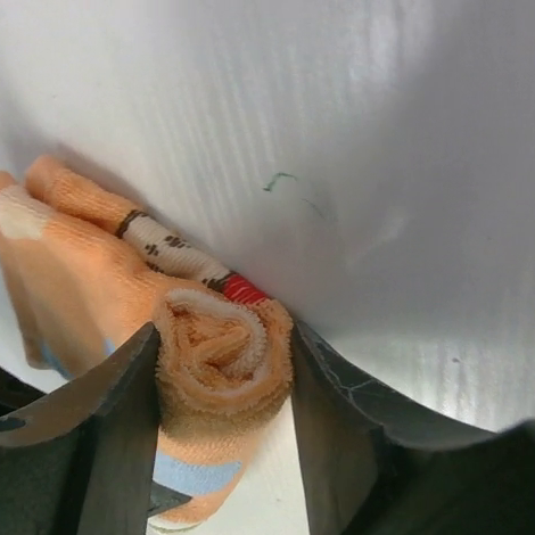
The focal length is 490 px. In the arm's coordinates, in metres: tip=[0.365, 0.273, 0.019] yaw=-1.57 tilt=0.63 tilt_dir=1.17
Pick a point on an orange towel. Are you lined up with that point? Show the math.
Orange towel: at (104, 273)
Spot straight below the gripper: (249, 306)
Error right in the image ≈ -0.038 m
Error up in the image ≈ 0.011 m
Image right, in the arm's axes = (cos(yaw), sin(yaw)) = (cos(-1.57), sin(-1.57)) = (0.001, -1.000)
Image up, in the arm's axes = (-sin(yaw), cos(yaw)) = (1.000, 0.001)
Move = error right * image right + error up * image up = -0.038 * (0.001, -1.000) + 0.011 * (1.000, 0.001) = (0.011, 0.038) m
New position = tip + move = (0.365, 0.273) + (0.011, 0.038) = (0.376, 0.311) m
Length of the move = sqrt(0.011^2 + 0.038^2) = 0.040 m
Lined up (within 0.02 m)? 0.040 >= 0.02, so no
